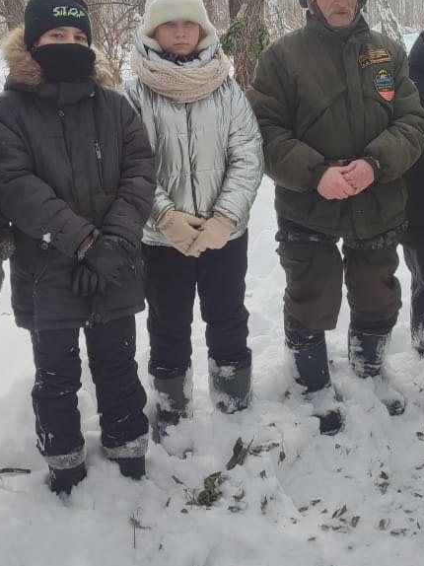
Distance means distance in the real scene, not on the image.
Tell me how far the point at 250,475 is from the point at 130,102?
1730 millimetres

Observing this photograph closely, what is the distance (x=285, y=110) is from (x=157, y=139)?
27.5 inches

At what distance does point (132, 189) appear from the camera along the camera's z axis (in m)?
2.74

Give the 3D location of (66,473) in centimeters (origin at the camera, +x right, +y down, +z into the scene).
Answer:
(-57, 76, 290)

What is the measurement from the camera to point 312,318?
3447mm

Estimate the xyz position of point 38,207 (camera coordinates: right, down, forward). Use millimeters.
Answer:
(-619, -283, 2562)

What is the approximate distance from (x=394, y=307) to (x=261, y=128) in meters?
1.20

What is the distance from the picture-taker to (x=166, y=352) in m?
3.29

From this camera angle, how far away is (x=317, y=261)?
11.2 ft

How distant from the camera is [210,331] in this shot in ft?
11.1

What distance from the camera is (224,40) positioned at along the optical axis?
6.93 m

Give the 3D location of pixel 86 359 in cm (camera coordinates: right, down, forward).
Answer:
(-72, 44, 416)

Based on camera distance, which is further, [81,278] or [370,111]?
[370,111]

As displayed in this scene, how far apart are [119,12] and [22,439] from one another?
806 centimetres

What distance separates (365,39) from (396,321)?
172 centimetres

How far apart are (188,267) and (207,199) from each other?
1.12ft

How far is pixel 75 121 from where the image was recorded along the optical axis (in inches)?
106

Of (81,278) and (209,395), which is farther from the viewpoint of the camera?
(209,395)

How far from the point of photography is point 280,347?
419 centimetres

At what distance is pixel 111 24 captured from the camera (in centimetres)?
847

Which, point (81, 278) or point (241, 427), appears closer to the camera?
point (81, 278)
